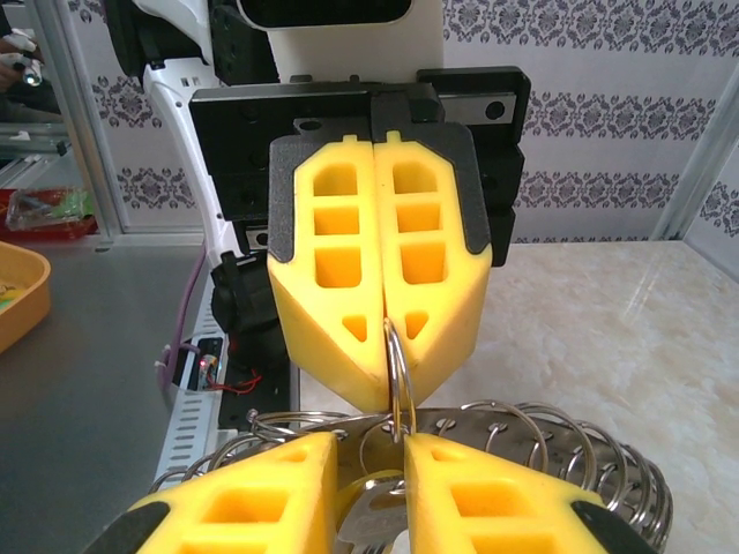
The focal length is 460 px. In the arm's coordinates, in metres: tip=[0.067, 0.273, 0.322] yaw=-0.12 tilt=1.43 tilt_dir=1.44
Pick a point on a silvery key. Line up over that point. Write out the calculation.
Silvery key: at (372, 519)
Going straight down, the gripper lands at: (366, 511)
Gap right in the image ~ 0.002 m
Gap up in the image ~ 0.005 m
Image right, in the arm's axes = (cos(yaw), sin(yaw)) = (cos(-0.12), sin(-0.12)) = (0.993, -0.120)
Image up, in the arm's axes = (-sin(yaw), cos(yaw)) = (0.120, 0.993)
Move = gap right * image right + gap up * image up = 0.002 * (0.993, -0.120) + 0.005 * (0.120, 0.993) = (0.003, 0.005) m
Target = tip + move = (0.067, 0.273) + (0.003, 0.005) = (0.070, 0.278) m
Length of the move = sqrt(0.003**2 + 0.005**2) = 0.006 m
Already lined up (within 0.02 m)? 0.006 < 0.02, so yes
